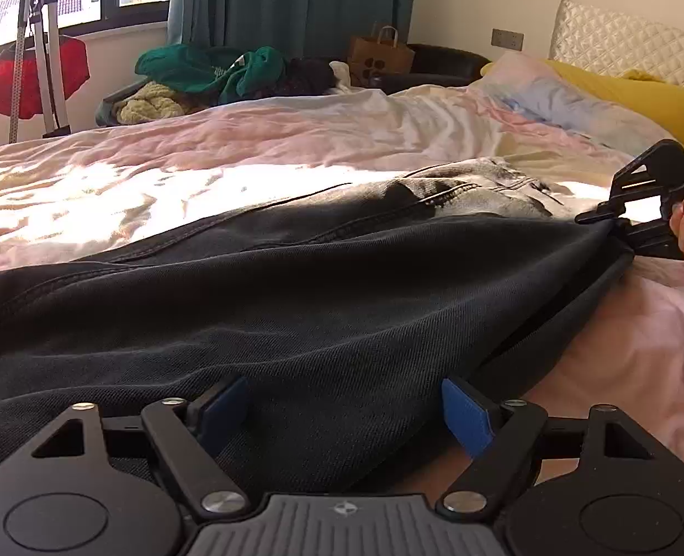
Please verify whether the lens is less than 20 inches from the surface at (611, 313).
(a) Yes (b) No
a
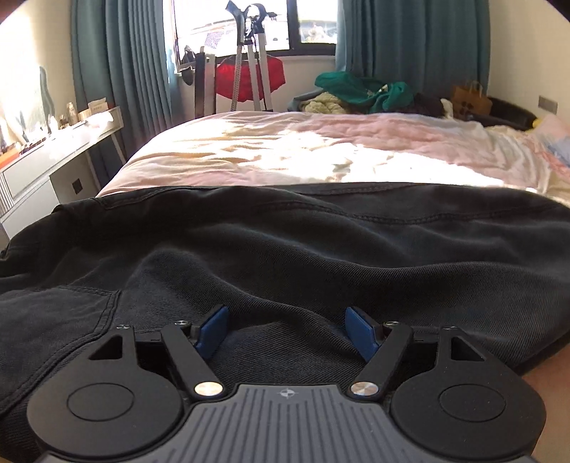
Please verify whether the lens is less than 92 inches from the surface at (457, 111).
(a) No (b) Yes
b
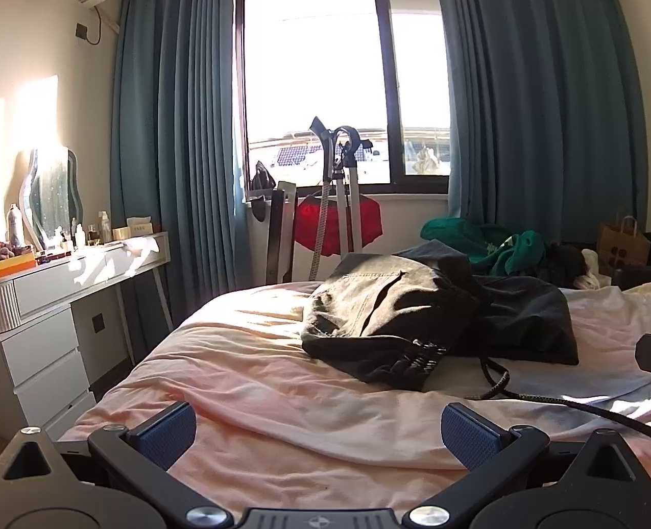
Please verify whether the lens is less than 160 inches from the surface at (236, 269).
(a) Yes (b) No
a
